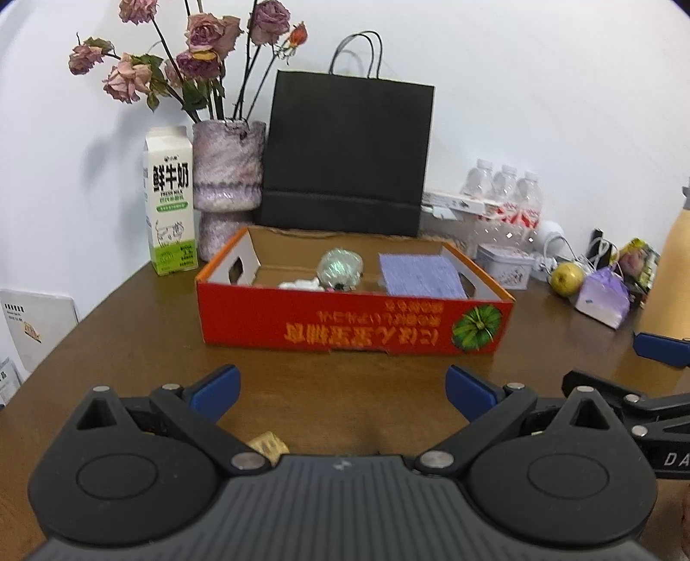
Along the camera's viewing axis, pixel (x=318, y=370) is 29.5 cm out.
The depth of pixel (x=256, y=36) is 32.5 cm.
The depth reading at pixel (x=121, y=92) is 28.7 cm.
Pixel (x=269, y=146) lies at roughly 45.1 cm from the camera.
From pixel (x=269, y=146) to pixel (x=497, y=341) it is 41.7 cm.
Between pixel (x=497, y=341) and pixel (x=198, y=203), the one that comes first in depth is pixel (x=497, y=341).
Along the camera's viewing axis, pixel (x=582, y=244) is 67.3 cm out.
